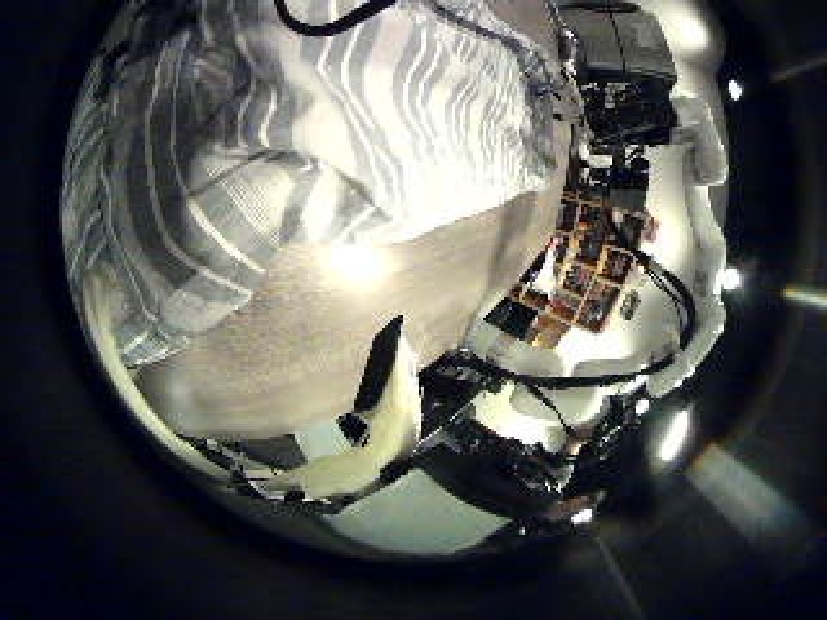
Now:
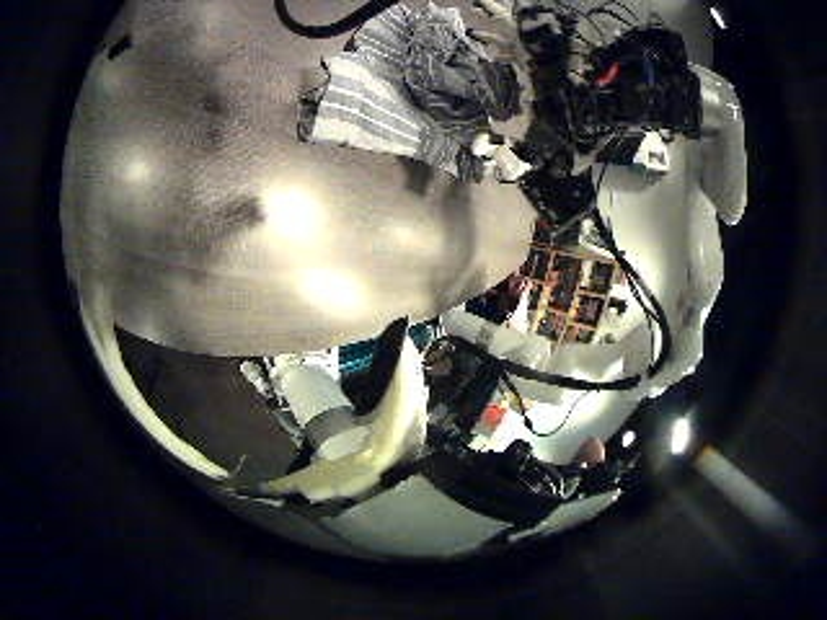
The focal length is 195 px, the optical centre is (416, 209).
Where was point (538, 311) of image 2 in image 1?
[564, 265]
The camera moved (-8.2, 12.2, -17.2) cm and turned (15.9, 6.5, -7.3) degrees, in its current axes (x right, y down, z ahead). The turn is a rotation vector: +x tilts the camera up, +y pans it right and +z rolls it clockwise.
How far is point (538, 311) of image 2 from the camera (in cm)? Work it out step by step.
Match in image 1: (564, 265)
Lens distortion: too large to triangulate
Depth ≈ 191.0 cm
